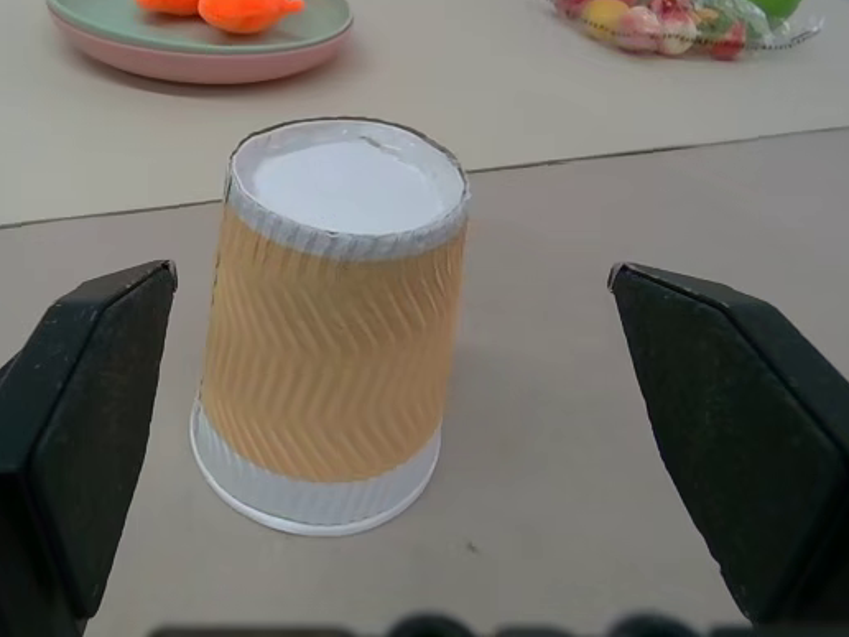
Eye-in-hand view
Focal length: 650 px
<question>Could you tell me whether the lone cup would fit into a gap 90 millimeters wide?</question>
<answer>yes</answer>
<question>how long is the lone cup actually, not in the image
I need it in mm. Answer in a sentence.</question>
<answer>Based on the photo, the length of the lone cup is estimated at 104 millimeters.</answer>
